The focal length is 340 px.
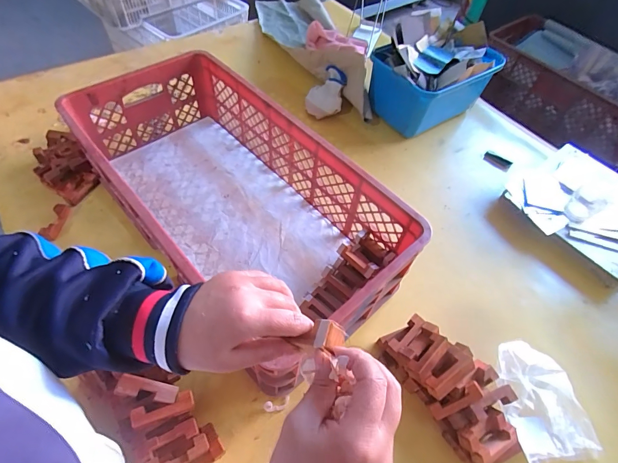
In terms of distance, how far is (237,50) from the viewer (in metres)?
1.094

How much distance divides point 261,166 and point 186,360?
59.8 centimetres

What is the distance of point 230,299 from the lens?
0.841 feet

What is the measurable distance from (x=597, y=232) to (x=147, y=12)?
5.007ft

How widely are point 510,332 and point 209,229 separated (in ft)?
2.015

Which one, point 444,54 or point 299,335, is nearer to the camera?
point 299,335

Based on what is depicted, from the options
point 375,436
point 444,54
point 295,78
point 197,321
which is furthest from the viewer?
point 295,78

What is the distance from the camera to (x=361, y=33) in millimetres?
1181

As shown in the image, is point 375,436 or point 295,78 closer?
point 375,436

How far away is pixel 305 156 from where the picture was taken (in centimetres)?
66.5

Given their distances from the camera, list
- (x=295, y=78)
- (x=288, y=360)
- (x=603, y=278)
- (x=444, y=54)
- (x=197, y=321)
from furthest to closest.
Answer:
1. (x=295, y=78)
2. (x=444, y=54)
3. (x=603, y=278)
4. (x=288, y=360)
5. (x=197, y=321)

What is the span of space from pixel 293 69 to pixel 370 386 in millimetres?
972

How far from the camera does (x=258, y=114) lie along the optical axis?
0.714m

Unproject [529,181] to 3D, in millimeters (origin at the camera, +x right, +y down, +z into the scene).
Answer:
(522, -119, 813)

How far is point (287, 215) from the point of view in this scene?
2.373 feet

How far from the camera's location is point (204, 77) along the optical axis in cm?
78.6

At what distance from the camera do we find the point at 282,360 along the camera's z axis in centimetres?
39.9

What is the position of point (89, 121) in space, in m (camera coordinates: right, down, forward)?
(-0.440, -0.222, 0.690)

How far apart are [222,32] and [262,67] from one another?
0.820 ft

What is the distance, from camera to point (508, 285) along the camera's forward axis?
2.277 ft

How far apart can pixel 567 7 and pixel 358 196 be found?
4.507 feet

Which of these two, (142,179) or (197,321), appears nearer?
(197,321)

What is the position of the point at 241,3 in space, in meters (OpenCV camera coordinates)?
(-0.273, -0.925, 1.395)
